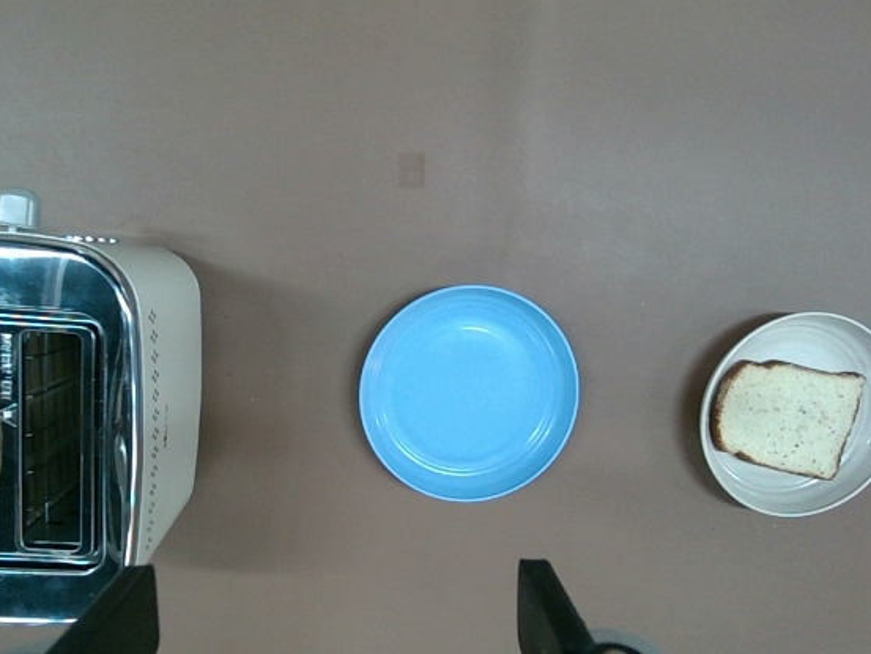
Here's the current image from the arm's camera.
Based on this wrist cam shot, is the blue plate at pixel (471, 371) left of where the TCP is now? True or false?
False
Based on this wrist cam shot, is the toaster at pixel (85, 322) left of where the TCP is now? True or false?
True
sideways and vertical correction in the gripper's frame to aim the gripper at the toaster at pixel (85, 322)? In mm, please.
Left by 165 mm / up by 59 mm
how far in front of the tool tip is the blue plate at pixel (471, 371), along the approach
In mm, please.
About 396 mm
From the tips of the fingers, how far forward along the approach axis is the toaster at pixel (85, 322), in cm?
About 20.3 cm
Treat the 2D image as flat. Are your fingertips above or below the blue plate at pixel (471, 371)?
Below
